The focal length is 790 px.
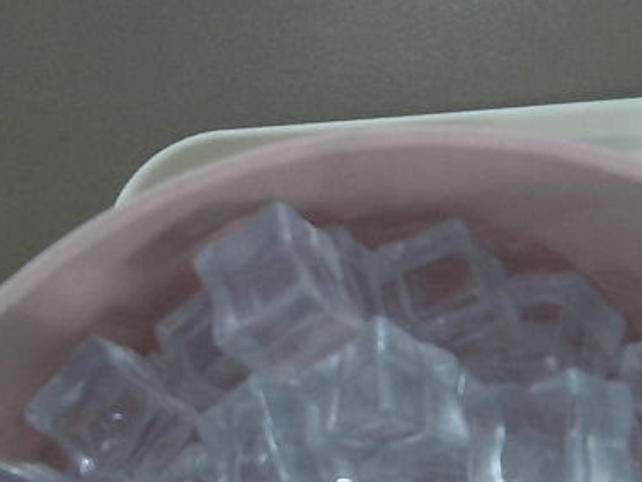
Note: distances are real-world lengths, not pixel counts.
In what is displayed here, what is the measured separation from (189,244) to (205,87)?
0.104 metres

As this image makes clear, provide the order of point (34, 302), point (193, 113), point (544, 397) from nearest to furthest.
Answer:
point (34, 302)
point (544, 397)
point (193, 113)

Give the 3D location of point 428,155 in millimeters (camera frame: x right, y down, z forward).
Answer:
(17, -14, 130)

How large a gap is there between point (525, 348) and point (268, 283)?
0.055 m

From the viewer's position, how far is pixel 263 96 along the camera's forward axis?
23.4cm

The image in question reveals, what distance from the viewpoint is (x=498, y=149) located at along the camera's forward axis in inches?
4.99

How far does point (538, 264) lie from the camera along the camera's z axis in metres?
0.164

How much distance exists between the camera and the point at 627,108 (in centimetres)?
22.9

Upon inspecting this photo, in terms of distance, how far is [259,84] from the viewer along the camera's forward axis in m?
0.234

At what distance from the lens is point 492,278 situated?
16.3 centimetres

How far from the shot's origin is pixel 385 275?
0.513 feet

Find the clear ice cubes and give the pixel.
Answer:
[339,414]

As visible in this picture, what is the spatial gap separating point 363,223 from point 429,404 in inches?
1.44

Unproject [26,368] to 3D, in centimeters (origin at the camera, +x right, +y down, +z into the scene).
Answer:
(-5.4, 2.3, 13.9)

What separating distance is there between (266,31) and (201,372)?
0.399ft

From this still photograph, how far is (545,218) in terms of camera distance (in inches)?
5.85

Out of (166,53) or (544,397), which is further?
(166,53)

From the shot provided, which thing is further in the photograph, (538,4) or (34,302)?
(538,4)
